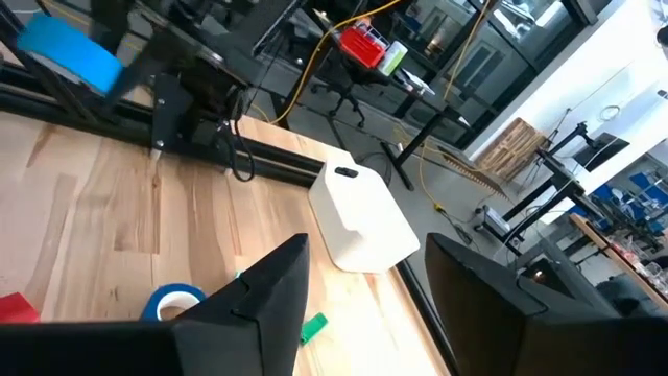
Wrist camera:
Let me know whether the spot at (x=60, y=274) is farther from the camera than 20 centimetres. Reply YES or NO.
YES.
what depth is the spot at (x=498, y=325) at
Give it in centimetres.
Roughly 6.7 centimetres.
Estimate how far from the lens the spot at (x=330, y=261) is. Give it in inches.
Roughly 20.9 inches.
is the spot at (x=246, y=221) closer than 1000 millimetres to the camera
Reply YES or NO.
YES.
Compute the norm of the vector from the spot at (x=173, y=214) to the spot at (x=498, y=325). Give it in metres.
Roughly 0.428 metres.
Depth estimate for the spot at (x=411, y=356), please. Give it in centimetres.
Roughly 48.7 centimetres.
